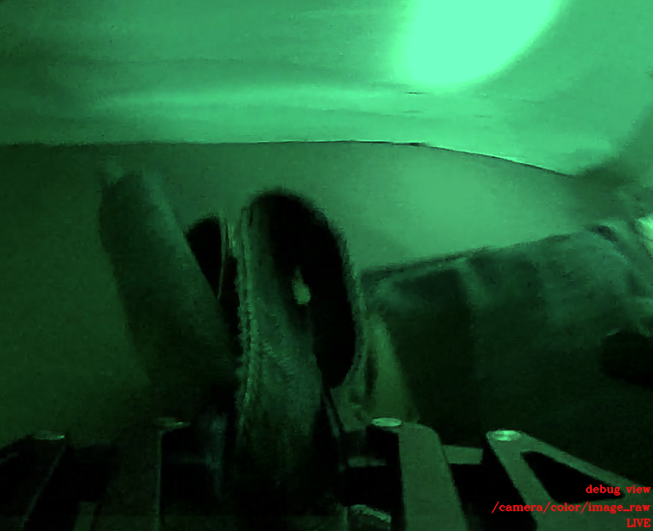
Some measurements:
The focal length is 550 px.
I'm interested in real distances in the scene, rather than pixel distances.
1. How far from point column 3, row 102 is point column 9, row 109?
9 mm
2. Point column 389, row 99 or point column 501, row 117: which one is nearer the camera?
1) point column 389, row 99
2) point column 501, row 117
1)
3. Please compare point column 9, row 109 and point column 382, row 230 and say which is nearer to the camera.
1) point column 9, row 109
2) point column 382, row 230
1)
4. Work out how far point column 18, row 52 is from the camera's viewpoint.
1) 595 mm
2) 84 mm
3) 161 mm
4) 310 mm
4)
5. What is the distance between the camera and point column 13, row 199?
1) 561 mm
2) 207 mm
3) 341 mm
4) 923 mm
3)
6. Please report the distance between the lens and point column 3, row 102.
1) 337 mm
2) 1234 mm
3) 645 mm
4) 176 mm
1)
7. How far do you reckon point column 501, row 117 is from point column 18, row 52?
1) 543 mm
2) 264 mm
1)
